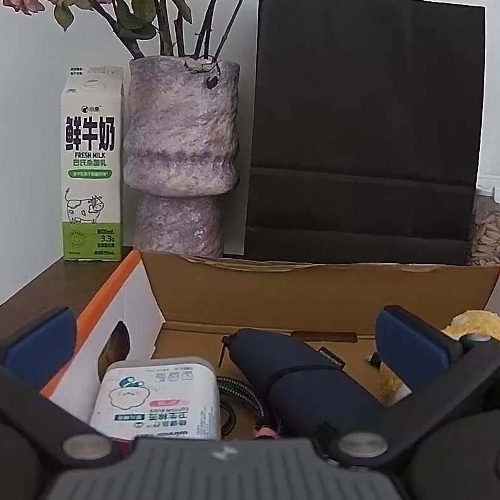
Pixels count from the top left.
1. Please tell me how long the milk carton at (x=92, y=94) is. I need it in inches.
9.1 inches
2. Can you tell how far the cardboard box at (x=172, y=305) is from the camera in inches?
15.3 inches
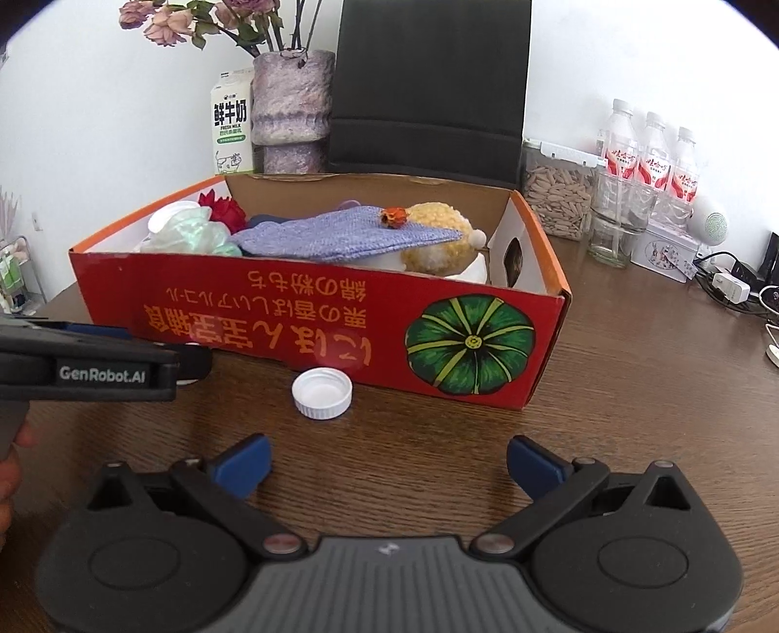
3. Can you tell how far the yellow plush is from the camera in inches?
9.4 inches
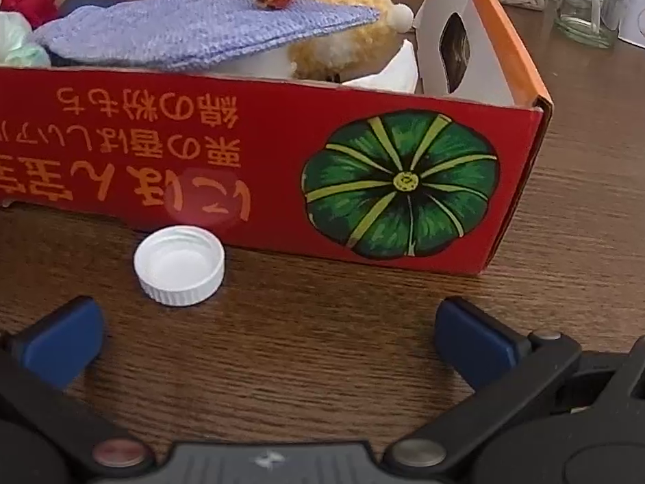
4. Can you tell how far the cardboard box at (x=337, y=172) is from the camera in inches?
5.9 inches
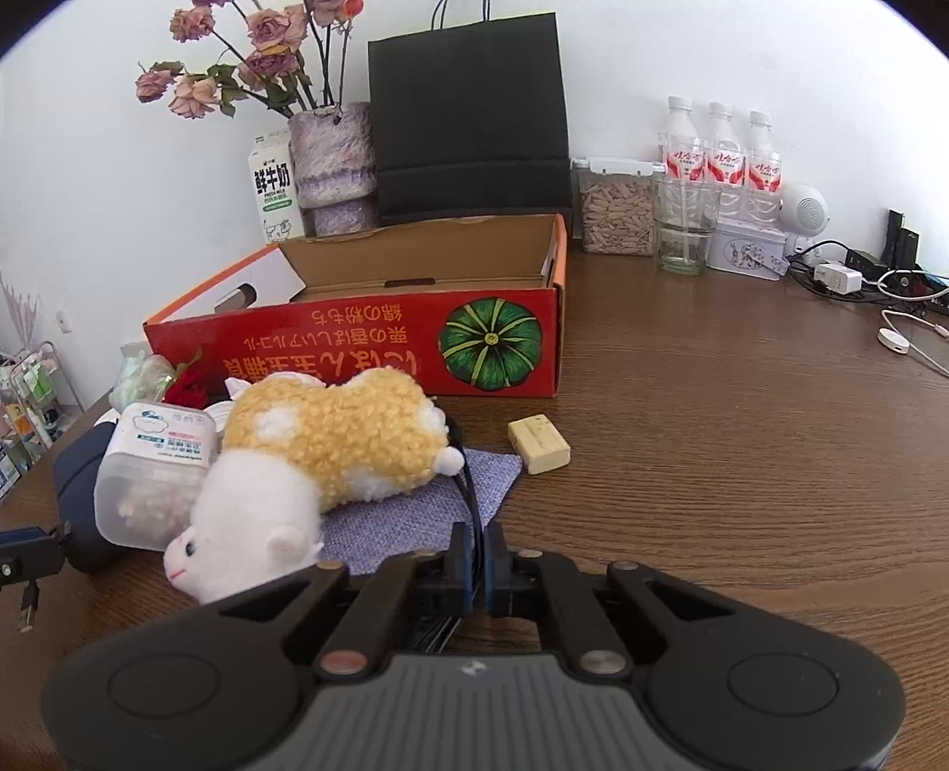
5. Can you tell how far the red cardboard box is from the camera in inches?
9.1 inches
